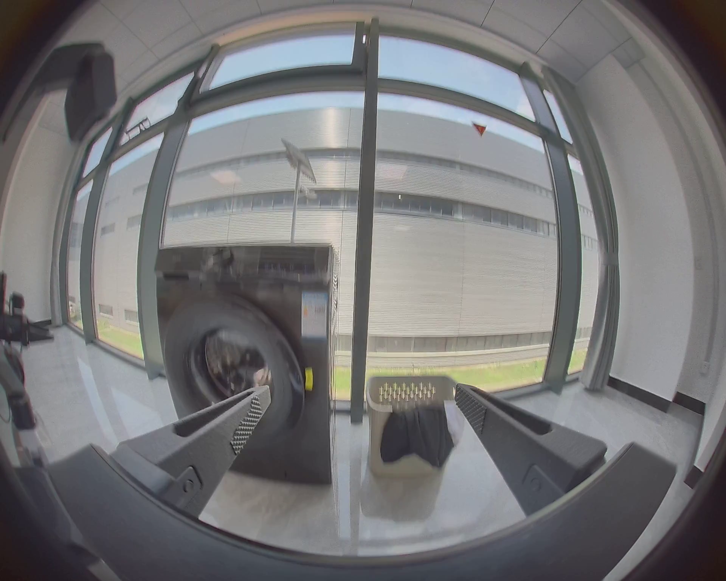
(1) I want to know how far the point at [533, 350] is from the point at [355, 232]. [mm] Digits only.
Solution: 1459
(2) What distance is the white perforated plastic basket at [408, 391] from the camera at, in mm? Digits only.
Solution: 816
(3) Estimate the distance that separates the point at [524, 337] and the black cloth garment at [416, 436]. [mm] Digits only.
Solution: 1105
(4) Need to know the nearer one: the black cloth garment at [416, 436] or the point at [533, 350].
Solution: black cloth garment at [416, 436]
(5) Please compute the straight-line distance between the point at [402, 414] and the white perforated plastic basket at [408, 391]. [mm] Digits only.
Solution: 273
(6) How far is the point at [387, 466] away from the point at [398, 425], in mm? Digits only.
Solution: 240
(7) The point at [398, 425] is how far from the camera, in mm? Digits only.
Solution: 544
